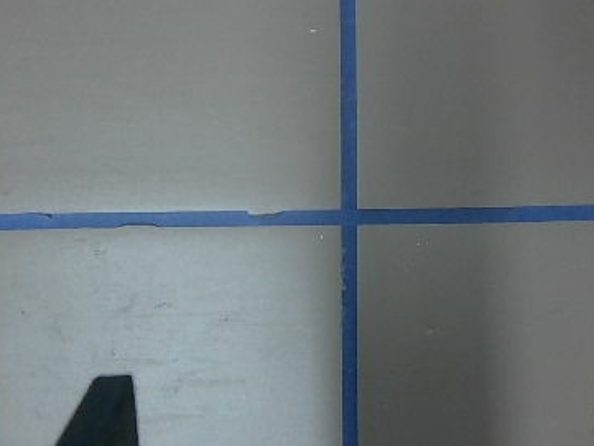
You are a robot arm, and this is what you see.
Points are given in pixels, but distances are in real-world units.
straight-line distance point 580,209 to point 515,211 ... 0.041 meters.
camera depth of point 112,180 ... 0.488 meters.
point 580,209 camera distance ... 0.484 meters.
point 438,71 z-depth ... 0.482 meters.
point 438,71–point 109,116 distance ... 0.212 meters.
camera range to point 515,211 ... 0.485 meters.
d(point 311,325, point 515,265) ... 0.136 meters.
